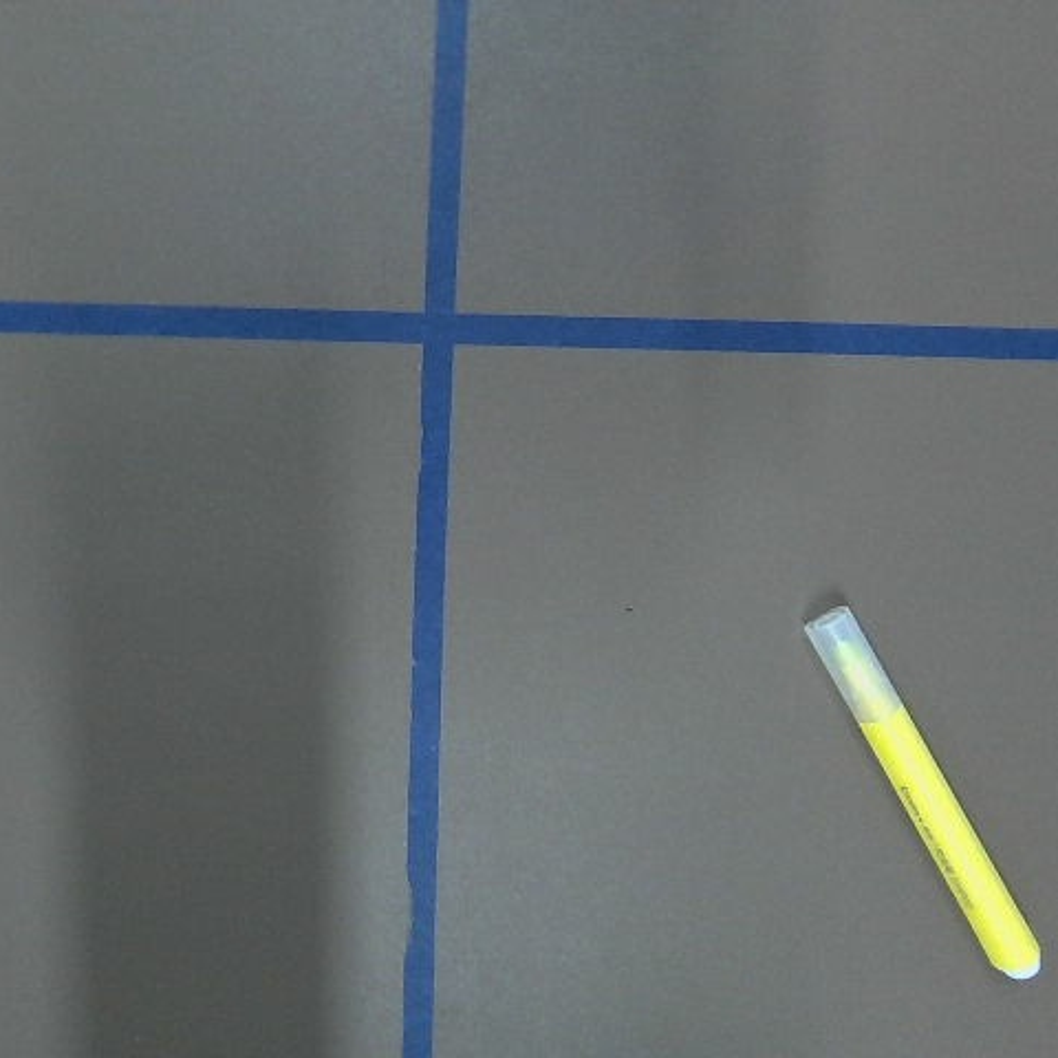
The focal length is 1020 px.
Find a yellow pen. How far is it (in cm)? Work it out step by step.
Location: (843, 649)
Edge pixels: (824, 616), (1028, 977)
Size in the image = sqrt((1028 - 824)^2 + (977 - 616)^2) = 415 px
True size: about 13.8 cm
Depth = focal length * true size / size in the image = 1020 * 13.8 / 415 = 33.9 cm
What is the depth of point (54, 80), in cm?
33.2
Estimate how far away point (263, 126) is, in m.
0.33
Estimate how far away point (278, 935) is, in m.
0.34
